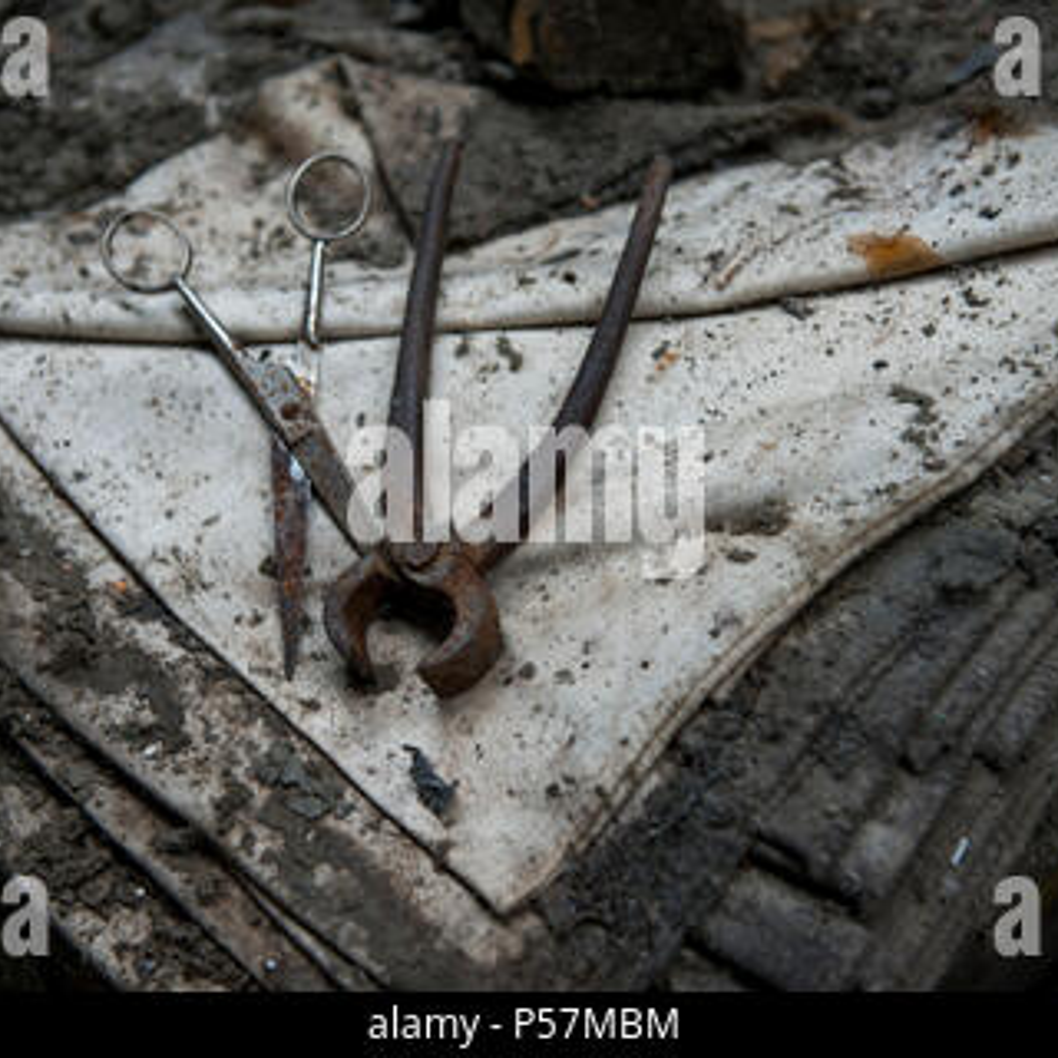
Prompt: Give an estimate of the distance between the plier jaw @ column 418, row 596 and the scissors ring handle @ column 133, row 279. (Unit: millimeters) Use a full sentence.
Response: The actual distance between the plier jaw @ column 418, row 596 and the scissors ring handle @ column 133, row 279 is close to 185 millimetres.

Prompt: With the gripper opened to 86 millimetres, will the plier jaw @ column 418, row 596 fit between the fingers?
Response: Yep.

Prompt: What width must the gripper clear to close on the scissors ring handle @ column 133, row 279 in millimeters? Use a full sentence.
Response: The width of the scissors ring handle @ column 133, row 279 is 32 millimetres.

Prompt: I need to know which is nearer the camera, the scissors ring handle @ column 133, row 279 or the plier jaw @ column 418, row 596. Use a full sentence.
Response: Checking the scissors ring handle @ column 133, row 279 against the plier jaw @ column 418, row 596, the one with less depth is the plier jaw.

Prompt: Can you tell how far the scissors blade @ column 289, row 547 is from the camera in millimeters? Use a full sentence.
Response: Relative to the camera, the scissors blade @ column 289, row 547 sits at a depth of 604 millimetres.

